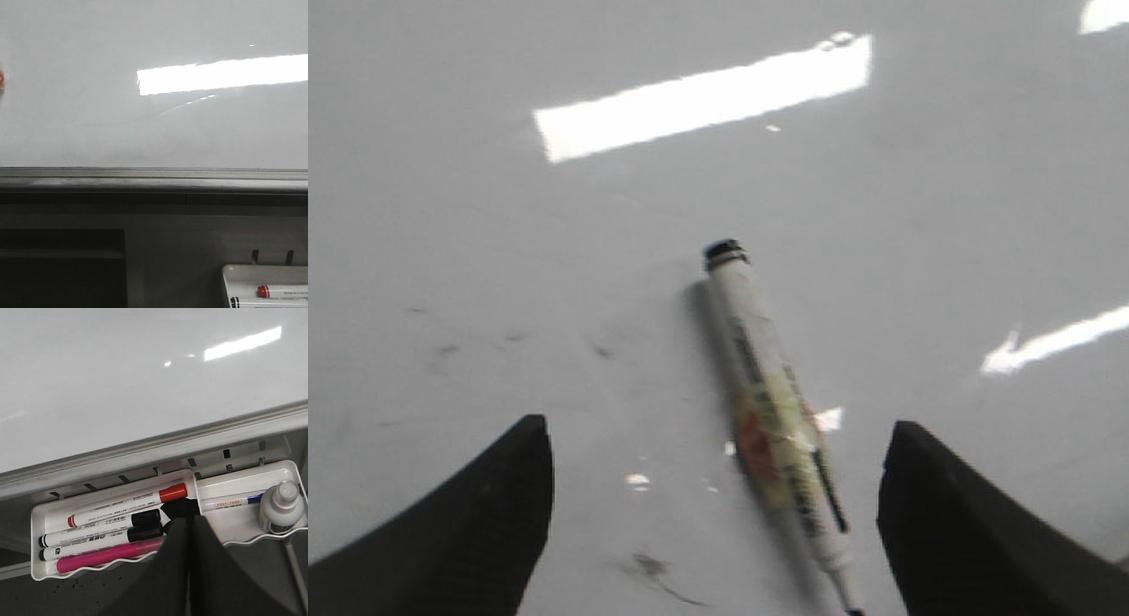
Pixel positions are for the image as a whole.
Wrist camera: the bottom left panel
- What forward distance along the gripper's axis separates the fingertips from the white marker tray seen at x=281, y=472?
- about 24.7 cm
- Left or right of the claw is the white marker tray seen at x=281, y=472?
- right
